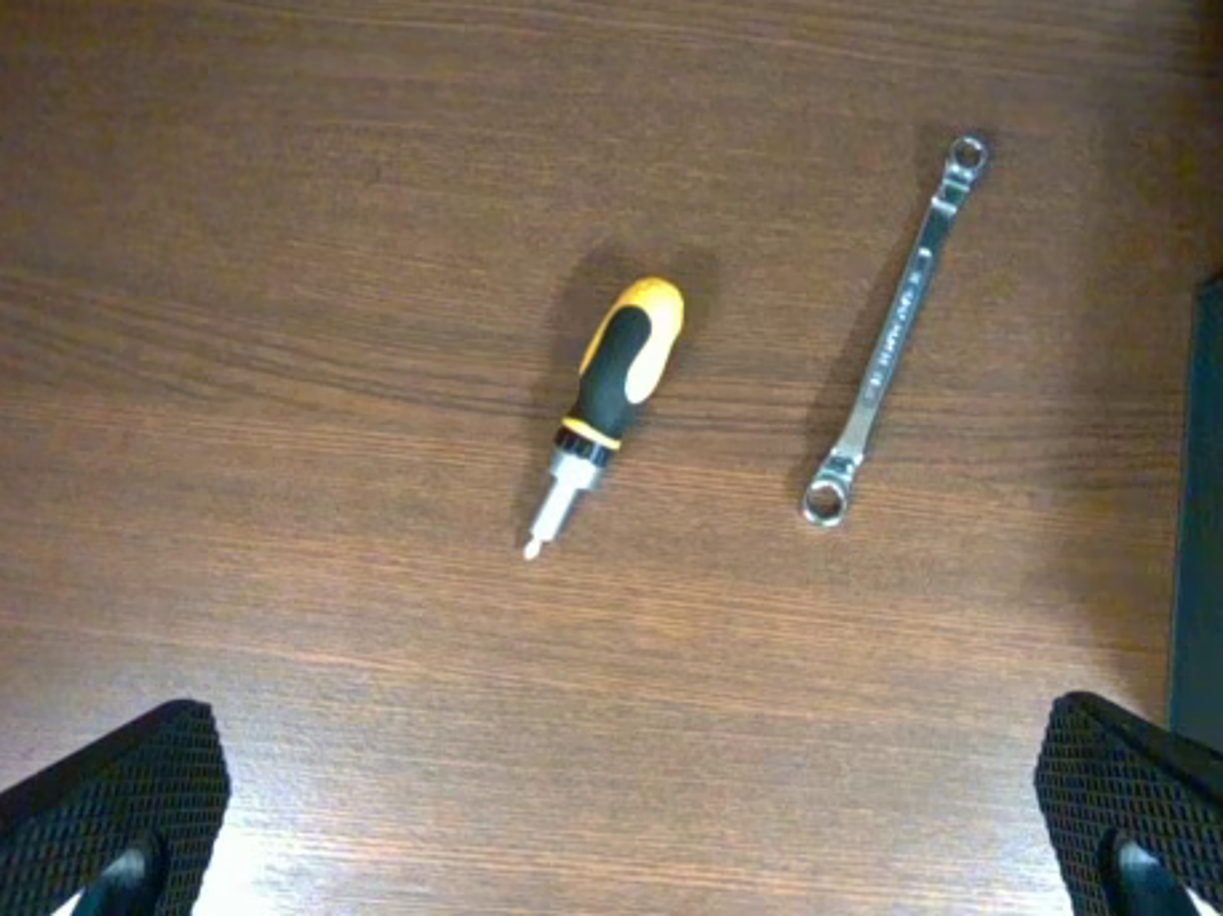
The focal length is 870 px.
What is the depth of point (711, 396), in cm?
35.4
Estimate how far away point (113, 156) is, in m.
0.370
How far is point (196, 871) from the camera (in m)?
0.091
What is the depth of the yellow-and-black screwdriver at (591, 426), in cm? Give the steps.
Actual span: about 12.1 cm
Opposite edges: (526, 557), (665, 280)
Span in pixels = sqrt((665 - 526)^2 + (557 - 280)^2) = 310 px
Depth = focal length * actual span / span in pixels = 870 * 12.1 / 310 = 34.0 cm
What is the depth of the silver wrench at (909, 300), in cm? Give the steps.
Actual span: about 17.0 cm
Opposite edges: (815, 524), (977, 140)
Span in pixels = sqrt((977 - 815)^2 + (524 - 140)^2) = 417 px
Depth = focal length * actual span / span in pixels = 870 * 17.0 / 417 = 35.5 cm
